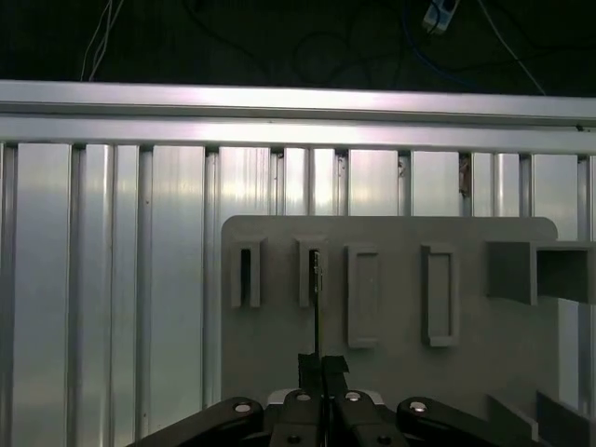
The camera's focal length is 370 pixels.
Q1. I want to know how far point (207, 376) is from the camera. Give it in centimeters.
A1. That's 22.1 cm.

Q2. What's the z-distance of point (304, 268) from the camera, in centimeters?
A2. Point (304, 268) sits about 20.1 cm away.

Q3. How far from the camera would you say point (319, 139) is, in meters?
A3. The camera is 0.229 m from point (319, 139).

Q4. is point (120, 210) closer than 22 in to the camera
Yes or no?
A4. yes

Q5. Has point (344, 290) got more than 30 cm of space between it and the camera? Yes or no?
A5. no

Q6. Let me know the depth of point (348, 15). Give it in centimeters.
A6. The camera is 107.8 cm from point (348, 15).

